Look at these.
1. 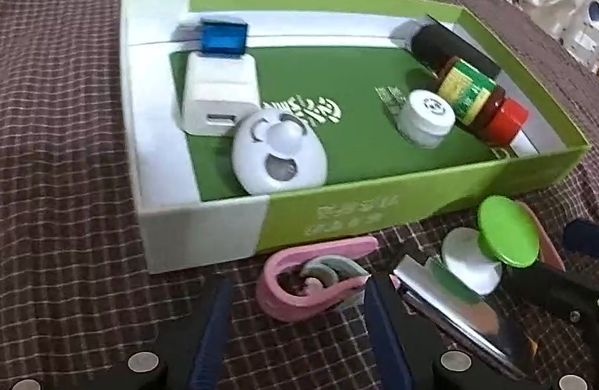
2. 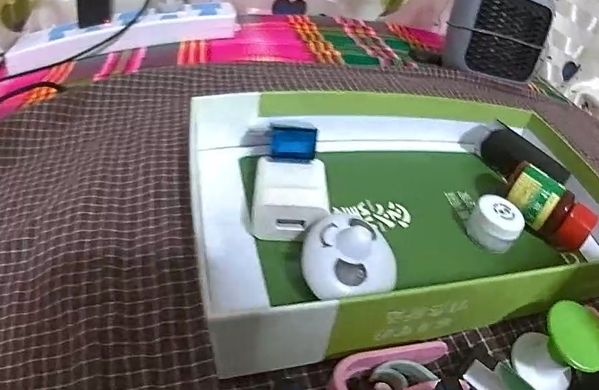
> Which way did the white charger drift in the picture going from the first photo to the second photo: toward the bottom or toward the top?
toward the bottom
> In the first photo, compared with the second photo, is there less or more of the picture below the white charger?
more
